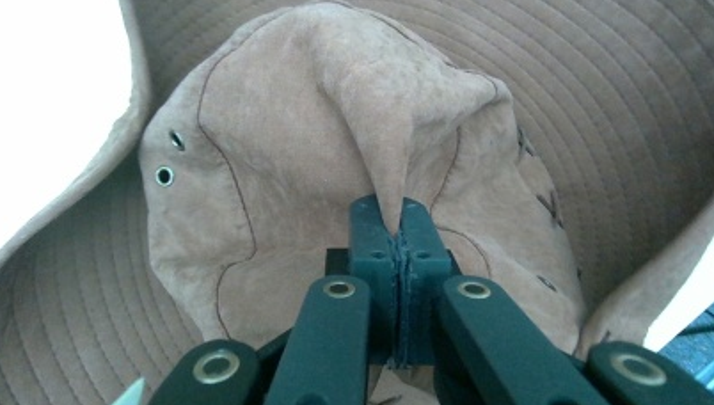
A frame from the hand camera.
Measured from the camera, the spot at [86, 16] is 22 cm away.
Measured from the camera, the spot at [217, 244] is 16 cm away.
Measured from the camera, the spot at [55, 123] is 22 cm away.
Measured from the camera, the spot at [64, 112] is 22 cm away.
Measured from the camera, the spot at [475, 47] is 22 cm away.
